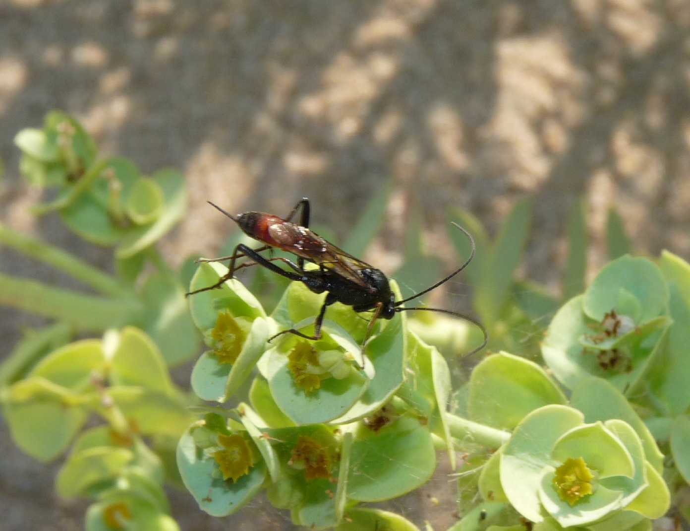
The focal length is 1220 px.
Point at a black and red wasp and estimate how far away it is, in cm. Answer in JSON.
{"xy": [329, 270], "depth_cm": 7.6}
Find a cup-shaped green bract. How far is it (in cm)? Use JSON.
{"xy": [577, 471], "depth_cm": 6.9}
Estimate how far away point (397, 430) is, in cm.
7.1
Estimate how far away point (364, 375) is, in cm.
6.7
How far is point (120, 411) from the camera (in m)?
0.106
